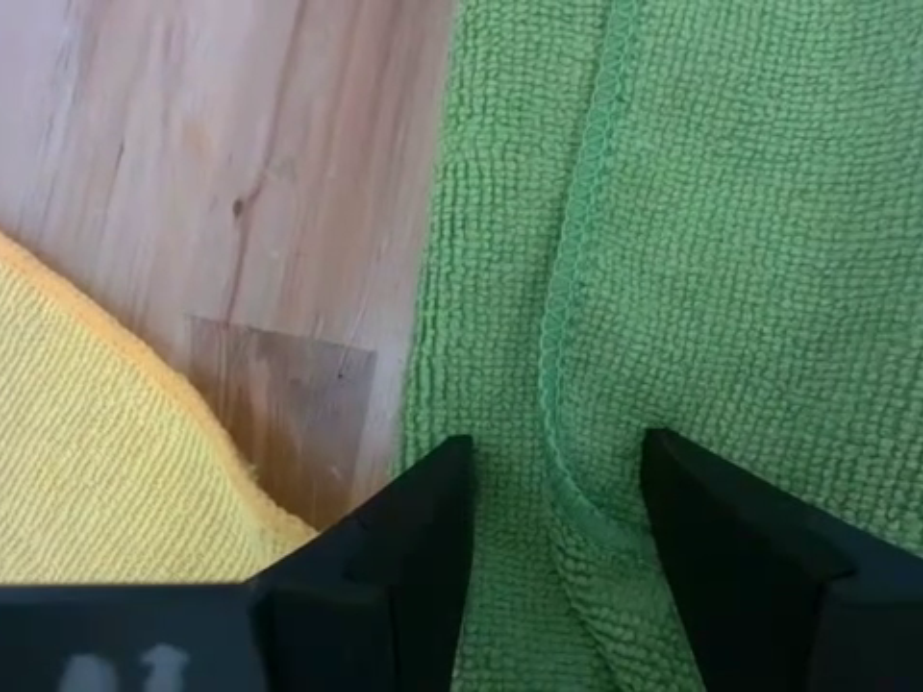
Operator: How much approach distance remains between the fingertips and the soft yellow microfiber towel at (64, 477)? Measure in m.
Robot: 0.006 m
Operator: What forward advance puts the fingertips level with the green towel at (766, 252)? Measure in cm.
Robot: 0.9 cm
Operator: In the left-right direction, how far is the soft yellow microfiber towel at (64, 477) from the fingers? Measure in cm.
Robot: left: 9.4 cm
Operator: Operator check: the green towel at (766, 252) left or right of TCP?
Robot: right
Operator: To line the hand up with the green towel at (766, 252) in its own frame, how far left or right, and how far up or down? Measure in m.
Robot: right: 0.035 m, up: 0.035 m
